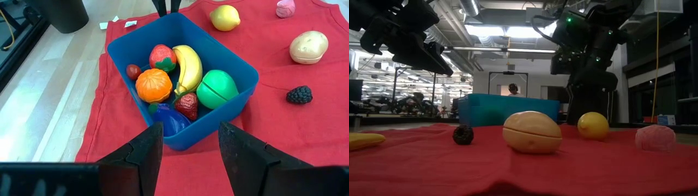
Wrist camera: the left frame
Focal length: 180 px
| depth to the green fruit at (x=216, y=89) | 20.7 cm |
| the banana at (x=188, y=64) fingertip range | 16.2 cm |
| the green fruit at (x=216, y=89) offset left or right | right: 3.7 cm |
